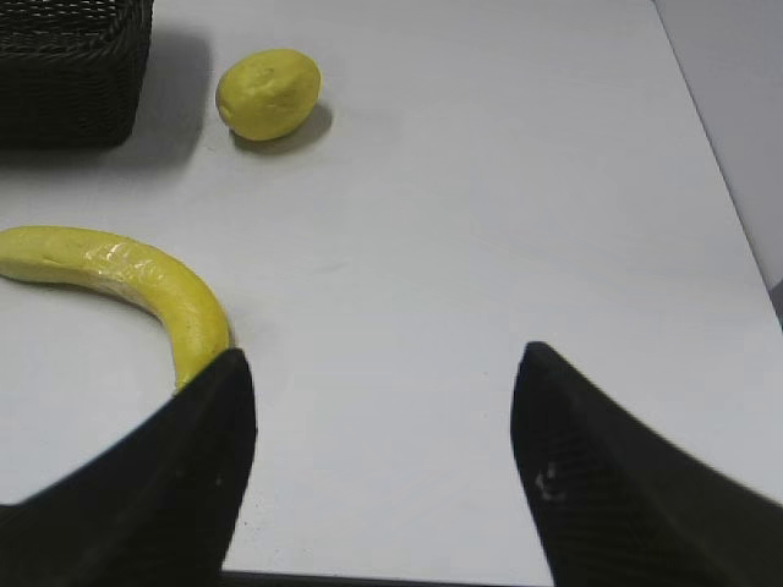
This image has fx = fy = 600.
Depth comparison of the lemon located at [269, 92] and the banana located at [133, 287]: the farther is the lemon.
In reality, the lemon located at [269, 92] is 9.0 centimeters wide.
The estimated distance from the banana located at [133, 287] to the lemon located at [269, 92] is 19.0 centimeters.
